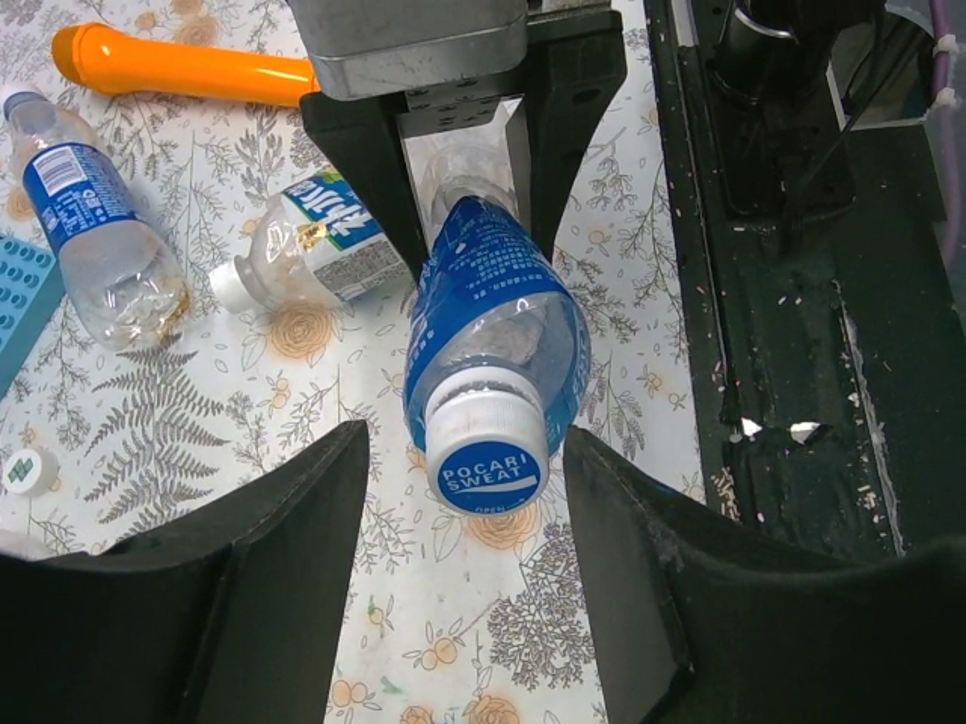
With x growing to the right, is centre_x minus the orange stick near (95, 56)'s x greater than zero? Yes.
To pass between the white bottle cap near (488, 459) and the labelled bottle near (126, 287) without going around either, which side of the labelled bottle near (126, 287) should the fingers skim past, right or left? Right.
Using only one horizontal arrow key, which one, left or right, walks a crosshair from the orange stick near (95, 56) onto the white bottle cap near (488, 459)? Right.
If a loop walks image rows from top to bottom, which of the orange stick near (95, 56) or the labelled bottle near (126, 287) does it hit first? The orange stick.
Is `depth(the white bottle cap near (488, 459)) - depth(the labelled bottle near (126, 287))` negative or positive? Negative.
